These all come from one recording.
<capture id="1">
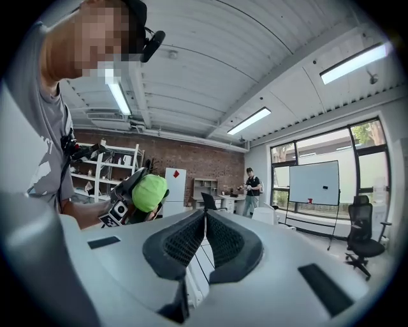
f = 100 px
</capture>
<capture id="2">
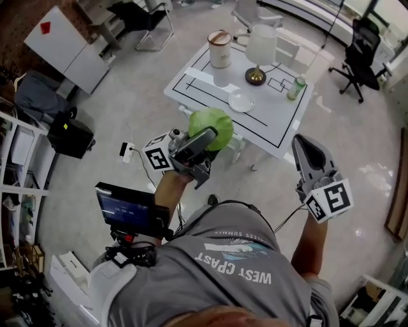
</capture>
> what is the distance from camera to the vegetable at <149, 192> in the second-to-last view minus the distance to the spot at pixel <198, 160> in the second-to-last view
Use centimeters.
about -316 cm
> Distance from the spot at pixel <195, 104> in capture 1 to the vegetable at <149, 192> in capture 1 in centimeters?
about 223 cm
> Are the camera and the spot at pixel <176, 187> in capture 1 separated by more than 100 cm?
yes
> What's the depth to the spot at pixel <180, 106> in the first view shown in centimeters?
about 202 cm
